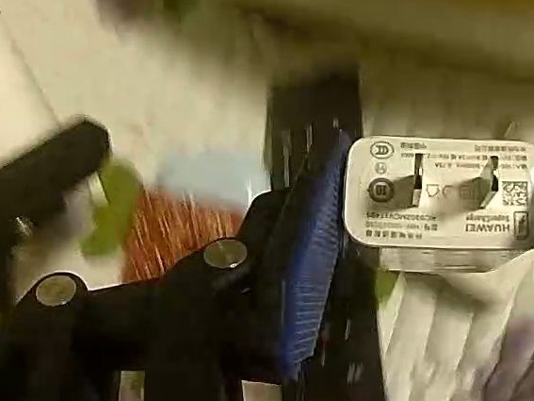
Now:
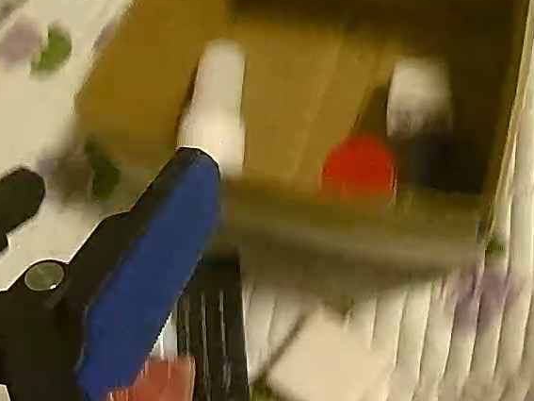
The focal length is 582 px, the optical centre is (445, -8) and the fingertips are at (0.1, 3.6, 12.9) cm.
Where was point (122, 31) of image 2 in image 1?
out of view
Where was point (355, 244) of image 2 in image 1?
[525, 41]
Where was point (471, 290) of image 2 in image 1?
out of view
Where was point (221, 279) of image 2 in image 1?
[335, 106]
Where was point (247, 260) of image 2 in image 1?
[368, 80]
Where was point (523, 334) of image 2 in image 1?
out of view
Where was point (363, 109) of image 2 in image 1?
out of view
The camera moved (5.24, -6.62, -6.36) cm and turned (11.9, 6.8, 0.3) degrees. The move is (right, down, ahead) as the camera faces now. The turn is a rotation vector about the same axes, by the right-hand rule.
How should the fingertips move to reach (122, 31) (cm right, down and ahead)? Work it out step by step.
In image 1: out of view, so can't triangulate
Depth by eye ~ 28.7 cm
Right of the camera ~ -17.9 cm
Down from the camera ~ 2.2 cm
From the fingertips = (right, down, depth) - fingertips = (-17.9, 2.2, 28.7) - (0.1, 3.6, 12.9) = (-18.0, -1.4, 15.8) cm
Would the fingertips close on that exact spot? no
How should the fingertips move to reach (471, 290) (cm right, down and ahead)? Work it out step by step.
In image 1: out of view, so can't triangulate
Depth by eye ~ 29.5 cm
Right of the camera ~ 1.4 cm
Down from the camera ~ 16.6 cm
From the fingertips = (right, down, depth) - fingertips = (1.4, 16.6, 29.5) - (0.1, 3.6, 12.9) = (1.3, 13.0, 16.6) cm
Would the fingertips close on that exact spot? no
